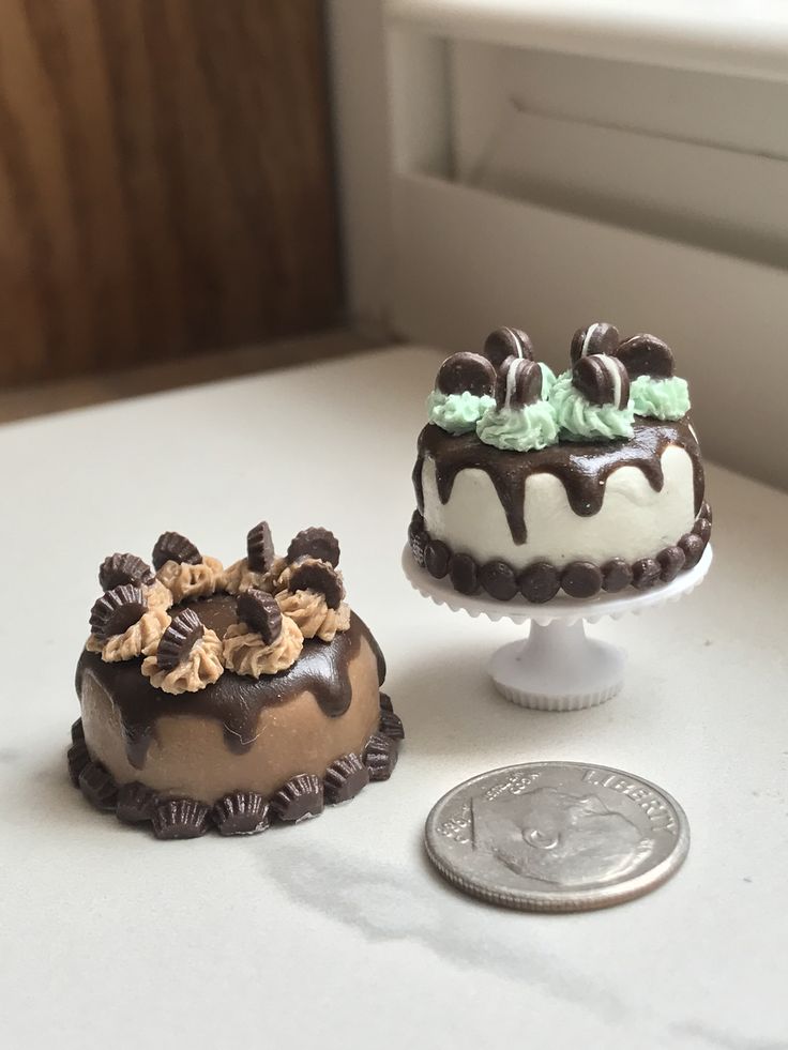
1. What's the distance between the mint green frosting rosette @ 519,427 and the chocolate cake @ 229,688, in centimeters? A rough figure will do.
3
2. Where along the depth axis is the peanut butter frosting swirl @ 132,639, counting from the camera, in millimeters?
160
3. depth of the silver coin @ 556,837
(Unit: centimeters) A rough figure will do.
15
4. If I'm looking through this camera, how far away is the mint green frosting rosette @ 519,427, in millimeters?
162
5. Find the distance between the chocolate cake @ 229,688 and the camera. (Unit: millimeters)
158
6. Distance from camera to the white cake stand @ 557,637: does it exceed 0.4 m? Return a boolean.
false
